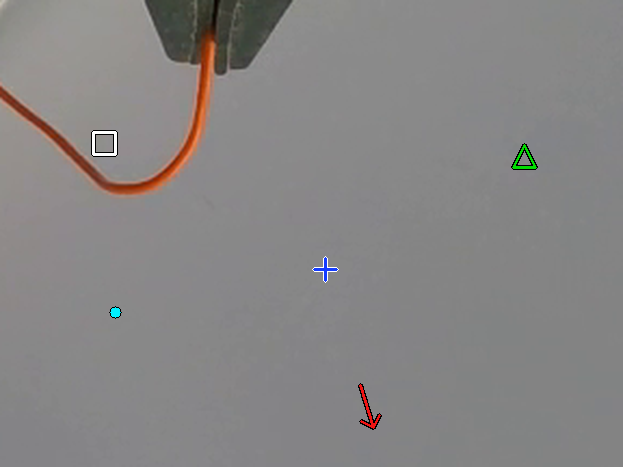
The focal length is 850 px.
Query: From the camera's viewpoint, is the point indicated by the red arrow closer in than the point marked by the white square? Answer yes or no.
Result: Yes.
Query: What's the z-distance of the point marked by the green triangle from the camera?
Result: 58.3 cm.
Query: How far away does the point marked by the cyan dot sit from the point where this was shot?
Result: 70.1 cm.
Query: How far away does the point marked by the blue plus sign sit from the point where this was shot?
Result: 63.1 cm.
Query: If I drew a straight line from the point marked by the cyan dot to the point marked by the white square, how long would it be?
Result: 15.0 cm.
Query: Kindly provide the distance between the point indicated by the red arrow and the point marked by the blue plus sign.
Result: 11.3 cm.
